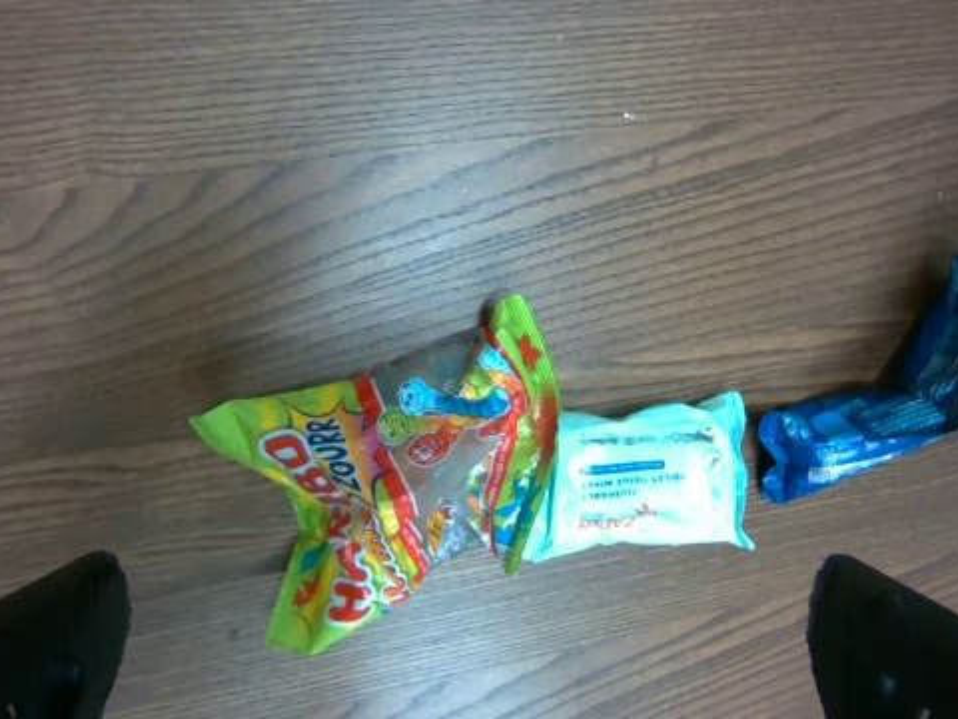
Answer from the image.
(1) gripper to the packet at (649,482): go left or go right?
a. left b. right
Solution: b
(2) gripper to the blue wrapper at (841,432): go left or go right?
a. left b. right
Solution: b
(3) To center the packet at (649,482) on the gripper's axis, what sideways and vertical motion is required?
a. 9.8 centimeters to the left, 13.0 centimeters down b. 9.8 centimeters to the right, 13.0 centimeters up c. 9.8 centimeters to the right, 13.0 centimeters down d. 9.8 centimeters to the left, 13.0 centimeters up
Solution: c
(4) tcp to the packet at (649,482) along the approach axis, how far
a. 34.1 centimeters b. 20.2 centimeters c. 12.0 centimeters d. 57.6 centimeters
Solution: b
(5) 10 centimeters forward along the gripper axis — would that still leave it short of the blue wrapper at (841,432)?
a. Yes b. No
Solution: a
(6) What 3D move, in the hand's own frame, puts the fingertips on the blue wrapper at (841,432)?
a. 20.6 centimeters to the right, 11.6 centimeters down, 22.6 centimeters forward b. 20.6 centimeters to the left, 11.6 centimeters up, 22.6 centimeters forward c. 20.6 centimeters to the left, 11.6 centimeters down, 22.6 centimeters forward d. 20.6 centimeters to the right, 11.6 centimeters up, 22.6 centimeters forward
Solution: a
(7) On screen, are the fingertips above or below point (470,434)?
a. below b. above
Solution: a
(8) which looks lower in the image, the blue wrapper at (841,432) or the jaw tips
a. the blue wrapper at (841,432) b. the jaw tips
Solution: b
